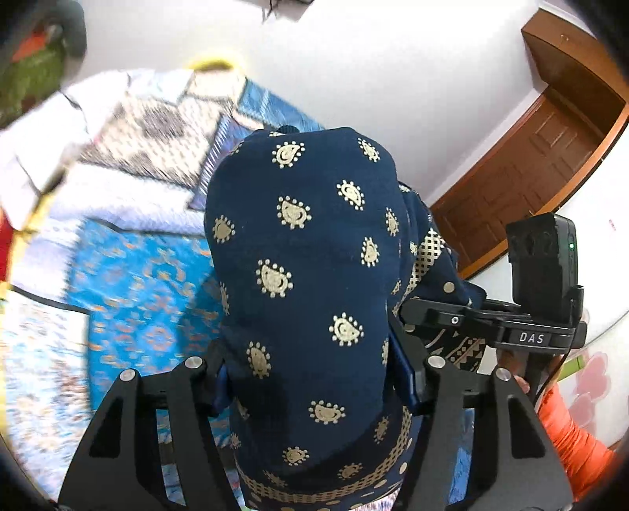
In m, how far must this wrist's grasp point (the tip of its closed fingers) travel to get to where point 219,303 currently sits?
0.182

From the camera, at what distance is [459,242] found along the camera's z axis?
1.896 m

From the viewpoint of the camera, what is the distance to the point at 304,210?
0.089m

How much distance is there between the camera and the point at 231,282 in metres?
0.086

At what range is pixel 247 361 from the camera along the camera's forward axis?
7.8 cm

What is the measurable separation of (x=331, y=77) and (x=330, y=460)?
4.991ft

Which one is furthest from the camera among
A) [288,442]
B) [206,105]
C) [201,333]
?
[206,105]

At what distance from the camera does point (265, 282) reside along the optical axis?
0.268 feet

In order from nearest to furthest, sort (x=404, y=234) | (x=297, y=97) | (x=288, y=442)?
(x=288, y=442) → (x=404, y=234) → (x=297, y=97)

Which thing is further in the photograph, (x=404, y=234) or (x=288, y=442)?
(x=404, y=234)

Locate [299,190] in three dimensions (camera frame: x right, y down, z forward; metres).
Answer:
(-0.006, -0.024, 0.090)

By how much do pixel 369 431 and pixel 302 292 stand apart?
64mm

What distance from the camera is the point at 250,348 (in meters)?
0.079

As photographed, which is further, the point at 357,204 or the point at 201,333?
the point at 201,333

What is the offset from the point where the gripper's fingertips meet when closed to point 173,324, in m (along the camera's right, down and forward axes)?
(-0.161, 0.047, 0.100)

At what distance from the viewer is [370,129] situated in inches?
58.17

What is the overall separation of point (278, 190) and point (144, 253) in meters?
0.258

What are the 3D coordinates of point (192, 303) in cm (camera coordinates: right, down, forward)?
(-14.5, 6.0, 25.4)

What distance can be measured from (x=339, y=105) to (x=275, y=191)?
1.505 meters

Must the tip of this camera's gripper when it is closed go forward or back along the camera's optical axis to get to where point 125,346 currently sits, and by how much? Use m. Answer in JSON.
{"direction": "forward", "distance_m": 0.058}

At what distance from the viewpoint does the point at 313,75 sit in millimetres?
1093

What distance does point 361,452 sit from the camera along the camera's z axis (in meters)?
0.071

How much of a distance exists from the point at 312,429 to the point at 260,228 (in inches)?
3.03

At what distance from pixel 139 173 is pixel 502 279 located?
58.95 inches

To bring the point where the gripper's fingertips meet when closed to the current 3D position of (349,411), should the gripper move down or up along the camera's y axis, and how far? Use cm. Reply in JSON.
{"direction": "down", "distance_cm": 2.3}

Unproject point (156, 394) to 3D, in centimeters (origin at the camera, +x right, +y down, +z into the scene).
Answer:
(-5.8, 5.1, 6.2)
